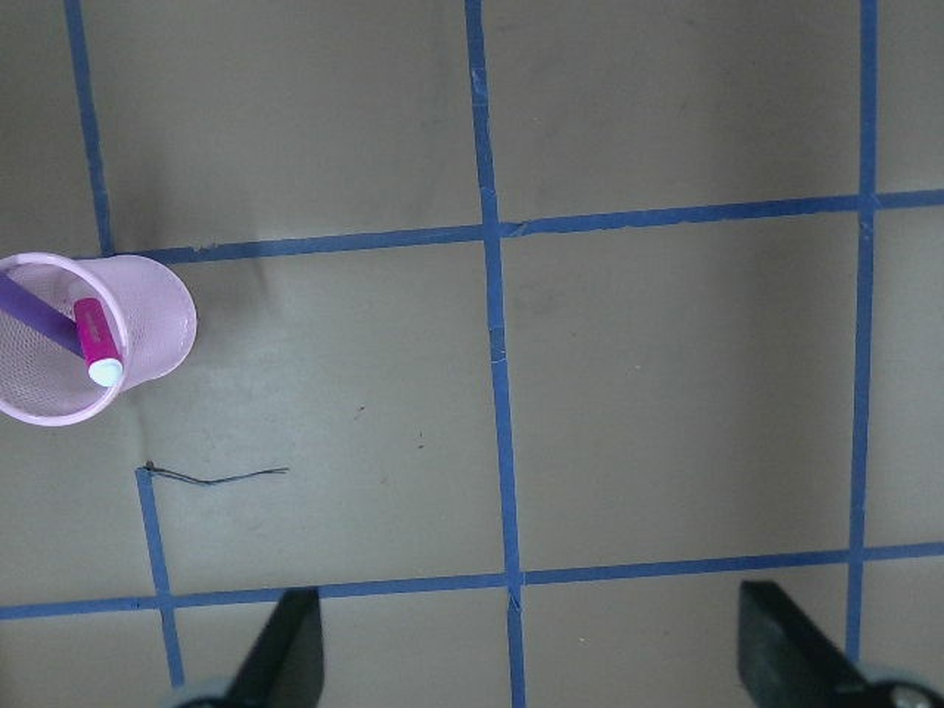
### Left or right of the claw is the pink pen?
Left.

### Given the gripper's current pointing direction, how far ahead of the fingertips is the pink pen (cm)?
18.6 centimeters.

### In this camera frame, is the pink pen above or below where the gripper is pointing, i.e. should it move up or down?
Up.

